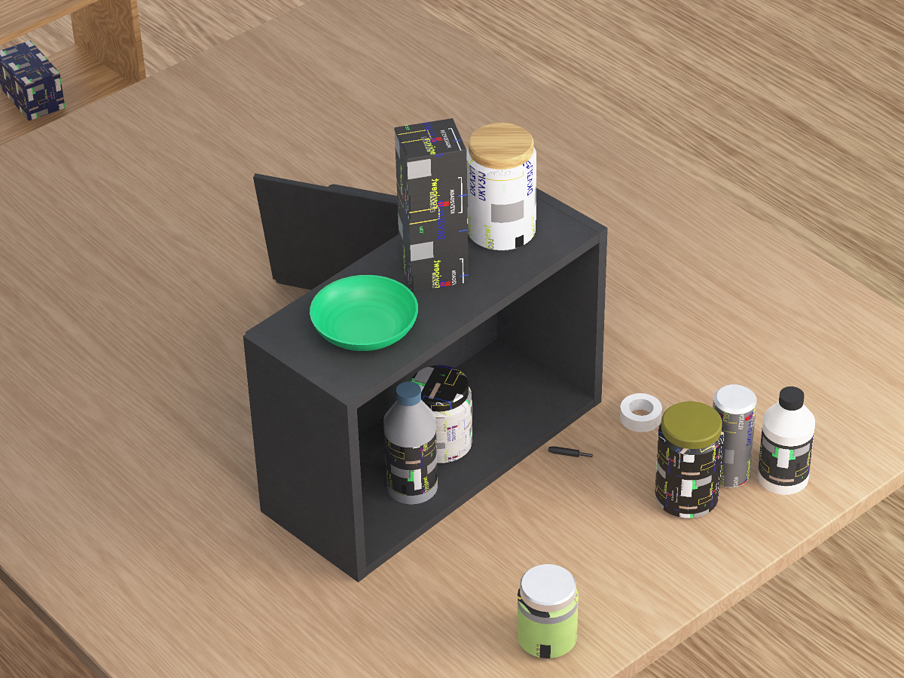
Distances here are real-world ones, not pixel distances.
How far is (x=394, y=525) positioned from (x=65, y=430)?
47.2cm

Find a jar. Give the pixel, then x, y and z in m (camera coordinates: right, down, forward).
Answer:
(688, 459), at (0.286, 0.146, 2.784)

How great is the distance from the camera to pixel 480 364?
305.9 cm

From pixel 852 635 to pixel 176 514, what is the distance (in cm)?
124.6

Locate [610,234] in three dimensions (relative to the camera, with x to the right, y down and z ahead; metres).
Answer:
(0.226, -0.149, 3.286)

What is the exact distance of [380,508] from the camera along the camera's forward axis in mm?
2858

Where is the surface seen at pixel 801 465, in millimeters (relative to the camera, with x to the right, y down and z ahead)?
(433, 156, 2858)

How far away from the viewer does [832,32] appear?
4897mm

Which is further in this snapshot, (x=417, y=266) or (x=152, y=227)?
(x=152, y=227)

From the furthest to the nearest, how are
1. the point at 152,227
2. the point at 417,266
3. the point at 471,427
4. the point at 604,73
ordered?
the point at 604,73 → the point at 152,227 → the point at 471,427 → the point at 417,266

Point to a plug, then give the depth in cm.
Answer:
(567, 451), 293.9 cm

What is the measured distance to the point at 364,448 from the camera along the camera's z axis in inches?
115.75

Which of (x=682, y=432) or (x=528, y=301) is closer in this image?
(x=682, y=432)

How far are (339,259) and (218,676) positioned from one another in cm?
68.5

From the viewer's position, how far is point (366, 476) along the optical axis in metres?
2.902

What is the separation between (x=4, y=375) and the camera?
3.079m

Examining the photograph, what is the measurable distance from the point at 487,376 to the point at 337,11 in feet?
3.064

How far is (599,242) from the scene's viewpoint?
2.832 meters

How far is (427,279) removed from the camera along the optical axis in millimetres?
2737
